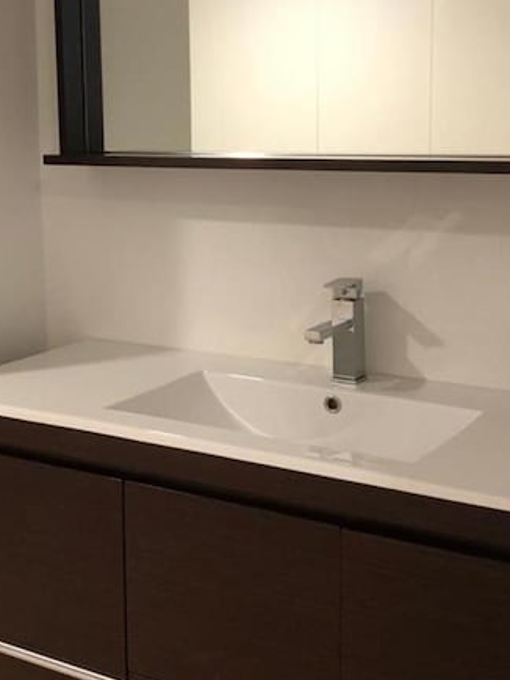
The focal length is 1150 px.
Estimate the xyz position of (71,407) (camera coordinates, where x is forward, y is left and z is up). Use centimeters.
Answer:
(188, 30, -11)

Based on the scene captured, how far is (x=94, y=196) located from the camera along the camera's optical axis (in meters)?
2.36

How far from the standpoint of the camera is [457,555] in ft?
4.97

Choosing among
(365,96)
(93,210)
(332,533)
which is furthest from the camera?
(93,210)

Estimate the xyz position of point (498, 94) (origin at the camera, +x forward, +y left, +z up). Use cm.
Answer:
(183, -39, 39)

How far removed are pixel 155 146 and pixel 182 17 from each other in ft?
0.81

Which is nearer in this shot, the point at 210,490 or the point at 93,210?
the point at 210,490

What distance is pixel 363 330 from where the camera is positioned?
204 cm

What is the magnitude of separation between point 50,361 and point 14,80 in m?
0.59

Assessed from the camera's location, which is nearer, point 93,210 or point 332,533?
point 332,533

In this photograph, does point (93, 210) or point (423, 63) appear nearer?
point (423, 63)

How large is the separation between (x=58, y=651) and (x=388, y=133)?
103 centimetres

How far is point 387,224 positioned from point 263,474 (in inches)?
23.3

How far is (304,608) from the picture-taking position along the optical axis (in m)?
1.65

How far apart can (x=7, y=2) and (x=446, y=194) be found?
3.20ft

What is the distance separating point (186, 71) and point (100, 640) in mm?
1029

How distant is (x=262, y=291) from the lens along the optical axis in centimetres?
219

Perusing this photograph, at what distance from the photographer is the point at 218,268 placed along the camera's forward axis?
7.33 ft

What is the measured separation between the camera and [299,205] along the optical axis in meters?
2.12

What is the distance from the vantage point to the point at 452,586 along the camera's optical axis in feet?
4.99

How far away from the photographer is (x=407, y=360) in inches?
81.2

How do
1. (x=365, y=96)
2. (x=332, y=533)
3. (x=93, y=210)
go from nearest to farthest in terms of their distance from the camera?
(x=332, y=533), (x=365, y=96), (x=93, y=210)

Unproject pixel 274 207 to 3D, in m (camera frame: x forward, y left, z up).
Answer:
(2.15, -0.04, 0.25)
